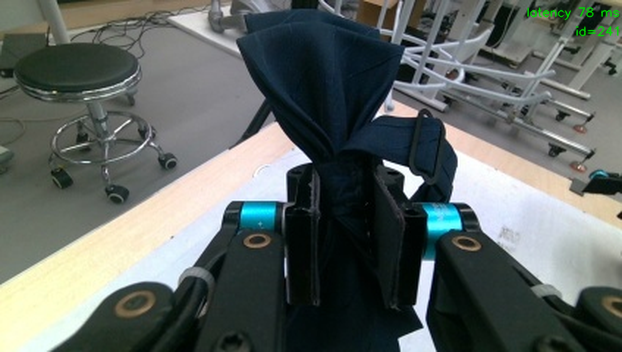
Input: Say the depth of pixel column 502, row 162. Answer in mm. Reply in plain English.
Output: The camera is separated from pixel column 502, row 162 by 544 millimeters.
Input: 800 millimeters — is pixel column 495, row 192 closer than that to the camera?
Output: yes
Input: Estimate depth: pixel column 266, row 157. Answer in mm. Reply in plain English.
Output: The camera's distance to pixel column 266, row 157 comes out to 460 millimeters.
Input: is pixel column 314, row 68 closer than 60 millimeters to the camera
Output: no
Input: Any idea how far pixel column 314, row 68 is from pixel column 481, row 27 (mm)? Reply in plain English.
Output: The real-world distance between pixel column 314, row 68 and pixel column 481, row 27 is approximately 2586 millimeters.
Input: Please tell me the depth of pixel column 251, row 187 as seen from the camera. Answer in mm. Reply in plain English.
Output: From the viewpoint of this photo, pixel column 251, row 187 is 384 millimeters away.
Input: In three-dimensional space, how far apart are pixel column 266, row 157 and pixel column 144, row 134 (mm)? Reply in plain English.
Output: The actual distance between pixel column 266, row 157 and pixel column 144, row 134 is close to 1050 millimeters.
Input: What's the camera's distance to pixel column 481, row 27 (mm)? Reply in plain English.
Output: The camera sees pixel column 481, row 27 at a depth of 2161 millimeters.
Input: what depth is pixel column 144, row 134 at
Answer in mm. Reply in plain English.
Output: The range from the camera to pixel column 144, row 134 is 1298 millimeters.
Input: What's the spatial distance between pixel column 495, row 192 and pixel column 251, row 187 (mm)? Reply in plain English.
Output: The Euclidean distance from pixel column 495, row 192 to pixel column 251, row 187 measures 340 millimeters.
